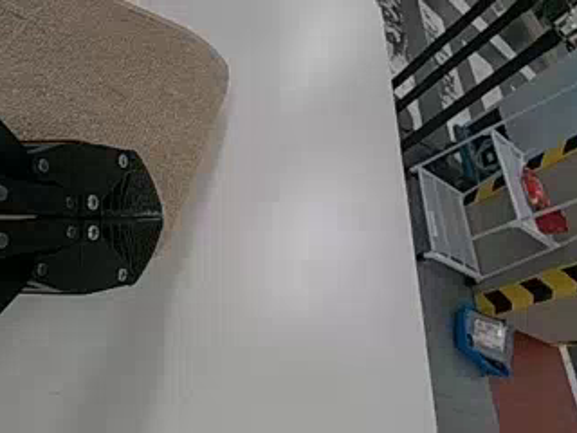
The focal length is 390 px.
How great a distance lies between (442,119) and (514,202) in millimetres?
599

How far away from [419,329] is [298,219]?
156 mm

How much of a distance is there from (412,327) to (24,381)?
0.30 meters

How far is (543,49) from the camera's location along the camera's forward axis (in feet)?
5.47

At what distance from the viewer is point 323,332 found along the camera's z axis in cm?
30.1

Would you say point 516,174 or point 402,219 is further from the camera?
point 516,174

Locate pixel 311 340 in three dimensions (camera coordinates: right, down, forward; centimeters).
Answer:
(1.7, 9.2, 29.1)

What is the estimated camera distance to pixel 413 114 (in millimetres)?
2479

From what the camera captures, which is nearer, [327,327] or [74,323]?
[74,323]

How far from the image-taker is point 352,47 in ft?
1.81

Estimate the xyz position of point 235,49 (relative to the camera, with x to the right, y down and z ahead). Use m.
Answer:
(-0.054, -0.170, 0.397)

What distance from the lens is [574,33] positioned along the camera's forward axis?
628.6 cm

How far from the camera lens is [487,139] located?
2.35 meters

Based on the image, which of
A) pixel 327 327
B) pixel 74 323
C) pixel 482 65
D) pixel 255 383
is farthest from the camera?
pixel 482 65

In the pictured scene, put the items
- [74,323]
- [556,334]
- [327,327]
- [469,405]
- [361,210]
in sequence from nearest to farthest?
[74,323]
[327,327]
[361,210]
[469,405]
[556,334]

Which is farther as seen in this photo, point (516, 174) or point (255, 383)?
point (516, 174)

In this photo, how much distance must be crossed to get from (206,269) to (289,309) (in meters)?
0.07

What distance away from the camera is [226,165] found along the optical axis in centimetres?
32.0

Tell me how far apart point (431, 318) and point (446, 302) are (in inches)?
6.46

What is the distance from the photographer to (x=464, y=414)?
158.2 centimetres

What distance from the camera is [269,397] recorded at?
0.25 m

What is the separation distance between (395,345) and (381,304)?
1.45 inches

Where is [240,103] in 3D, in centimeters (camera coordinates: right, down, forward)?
(-4.4, -10.5, 36.4)
